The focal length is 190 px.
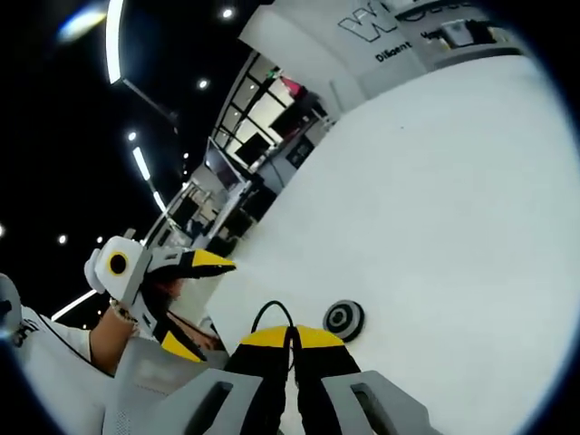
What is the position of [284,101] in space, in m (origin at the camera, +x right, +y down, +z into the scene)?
(-0.154, -2.366, 2.967)

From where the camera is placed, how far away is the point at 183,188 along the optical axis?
480.8 centimetres

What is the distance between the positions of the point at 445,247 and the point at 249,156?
9.139ft

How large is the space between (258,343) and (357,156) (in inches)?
18.51

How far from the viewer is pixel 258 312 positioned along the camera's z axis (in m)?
0.309

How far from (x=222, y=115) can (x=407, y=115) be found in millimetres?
4509

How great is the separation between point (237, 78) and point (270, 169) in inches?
98.83

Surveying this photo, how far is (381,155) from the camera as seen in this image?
0.353 m

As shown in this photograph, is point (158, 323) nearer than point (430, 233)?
Yes

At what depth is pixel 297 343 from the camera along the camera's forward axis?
82 mm

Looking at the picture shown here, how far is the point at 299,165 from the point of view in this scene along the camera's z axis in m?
2.175

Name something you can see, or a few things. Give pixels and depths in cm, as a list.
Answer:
- wheel [344, 317]: 16.6 cm

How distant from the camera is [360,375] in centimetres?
5.0

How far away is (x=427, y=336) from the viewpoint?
111mm

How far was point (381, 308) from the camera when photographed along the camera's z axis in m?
0.164

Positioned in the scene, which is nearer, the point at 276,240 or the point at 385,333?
the point at 385,333

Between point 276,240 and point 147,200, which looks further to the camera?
point 147,200

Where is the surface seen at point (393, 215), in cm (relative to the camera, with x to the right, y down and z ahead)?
(13.7, -2.0, 23.3)
